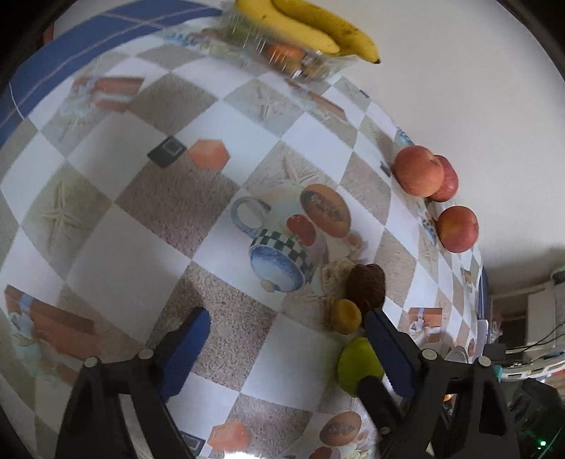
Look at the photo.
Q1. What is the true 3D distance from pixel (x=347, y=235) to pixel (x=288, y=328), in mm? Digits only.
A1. 93

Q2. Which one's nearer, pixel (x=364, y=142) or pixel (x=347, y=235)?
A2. pixel (x=347, y=235)

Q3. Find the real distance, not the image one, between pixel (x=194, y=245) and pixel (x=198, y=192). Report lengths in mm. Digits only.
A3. 36

